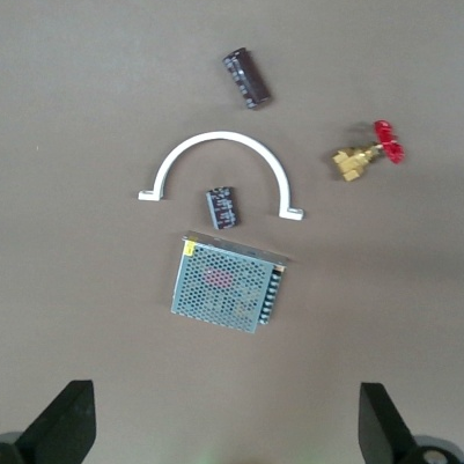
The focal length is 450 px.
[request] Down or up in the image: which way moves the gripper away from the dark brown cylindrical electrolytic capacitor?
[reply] Down
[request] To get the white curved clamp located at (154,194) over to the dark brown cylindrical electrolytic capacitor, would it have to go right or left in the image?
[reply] Right
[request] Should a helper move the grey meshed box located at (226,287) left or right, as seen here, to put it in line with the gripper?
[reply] Right
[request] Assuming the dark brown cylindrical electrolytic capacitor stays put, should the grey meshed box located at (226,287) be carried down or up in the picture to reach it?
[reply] Up
